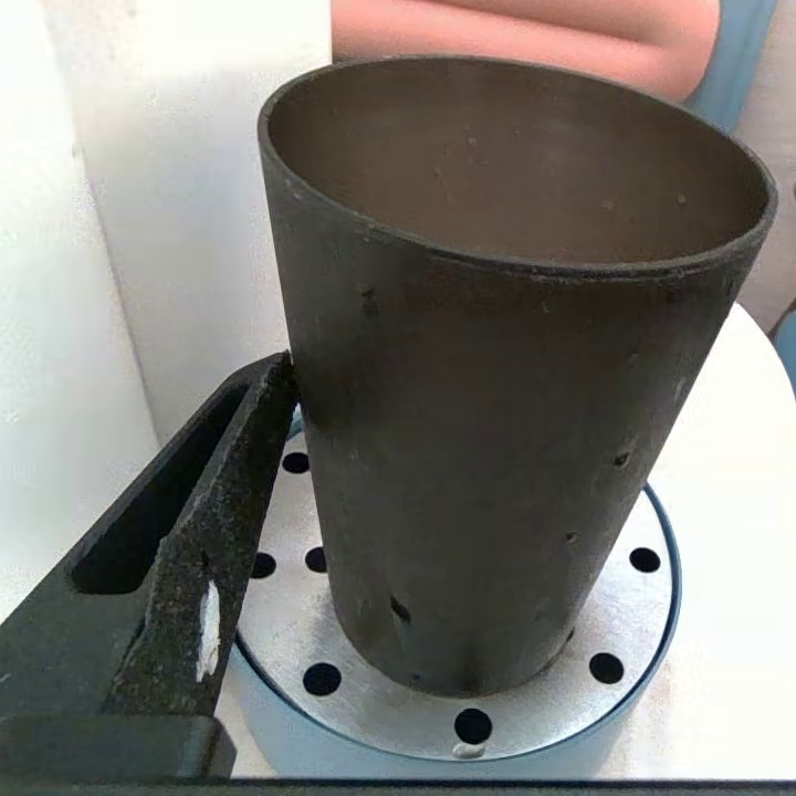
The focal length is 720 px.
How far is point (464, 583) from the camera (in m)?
0.123
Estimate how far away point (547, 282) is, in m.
0.078
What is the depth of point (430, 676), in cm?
15.2
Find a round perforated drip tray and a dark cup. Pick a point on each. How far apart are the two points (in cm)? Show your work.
Round perforated drip tray: pixel (640, 598), depth ~ 18.4 cm
Dark cup: pixel (496, 388), depth ~ 8.9 cm
Difference across the image ~ 6.3 cm
Depth difference = 18.4 - 8.9 = 9.5 cm
Distance = sqrt(difference across the image**2 + depth difference**2) = sqrt(6.3**2 + 9.5**2) = 11.4 cm
